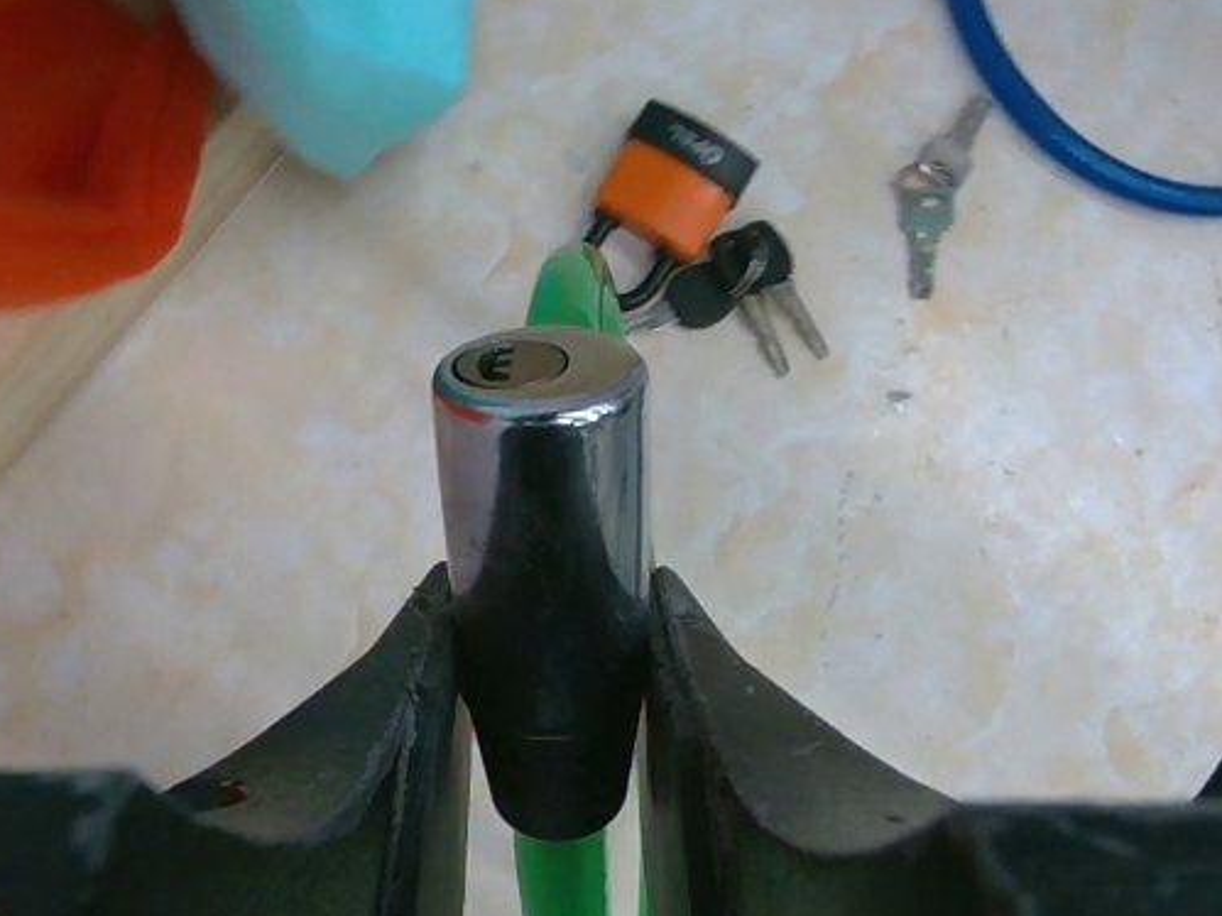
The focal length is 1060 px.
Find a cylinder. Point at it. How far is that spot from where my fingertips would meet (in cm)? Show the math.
Where the fingertips would meet: pixel (558, 595), depth ≈ 14.9 cm
Cylinder: pixel (537, 390), depth ≈ 9.5 cm
Forward = object depth − fingertip depth = 9.5 − 14.9 = -5.4 cm
Right of the fingertips ≈ -0.2 cm
Down from the fingertips ≈ -2.5 cm
Straight-line distance = √(forward² + right² + down²) = √((-5.4)² + (-0.2)² + (-2.5)²) = 6.0 cm
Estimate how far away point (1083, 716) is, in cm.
36.5
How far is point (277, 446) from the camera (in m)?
0.37
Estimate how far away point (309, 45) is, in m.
0.25
